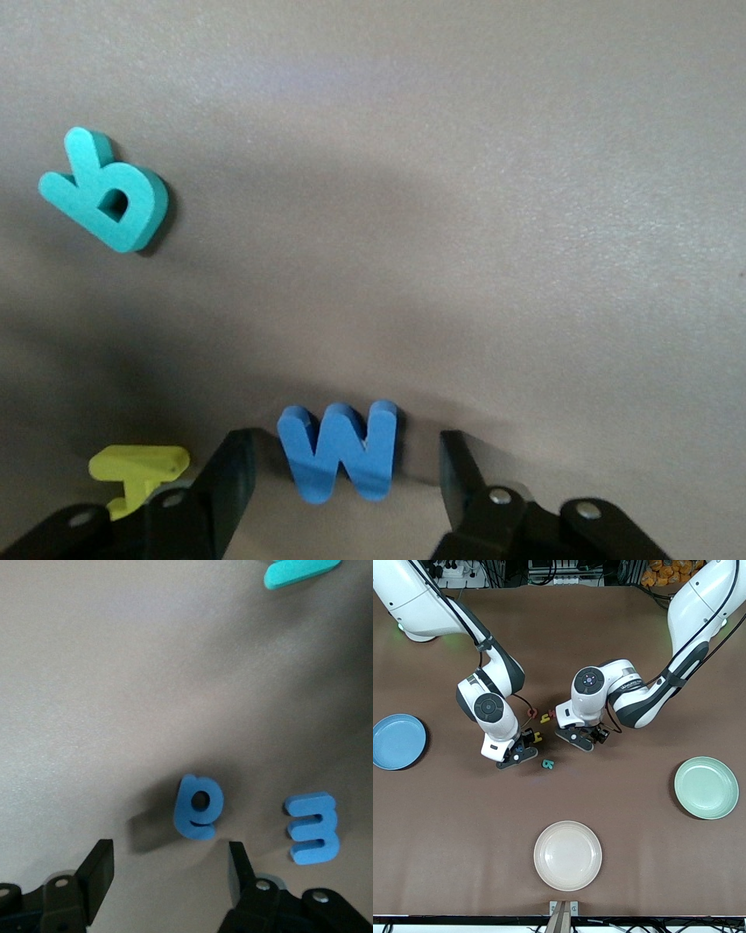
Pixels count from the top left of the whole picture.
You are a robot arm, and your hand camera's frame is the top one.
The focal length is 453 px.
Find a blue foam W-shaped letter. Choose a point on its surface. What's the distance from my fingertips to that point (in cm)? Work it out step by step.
Where the fingertips would meet: pixel (345, 446), depth ≈ 16.4 cm
Blue foam W-shaped letter: pixel (341, 448), depth ≈ 14.5 cm
Ahead = object depth - fingertip depth = 14.5 - 16.4 = -1.9 cm
Right of the fingertips ≈ 0.0 cm
Down from the fingertips ≈ -0.6 cm
Distance = sqrt(ahead^2 + right^2 + down^2) = sqrt((-1.9)^2 + 0.0^2 + (-0.6)^2) = 2.0 cm
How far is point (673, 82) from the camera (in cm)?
12.9
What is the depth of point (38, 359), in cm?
15.5
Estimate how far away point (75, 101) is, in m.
0.14
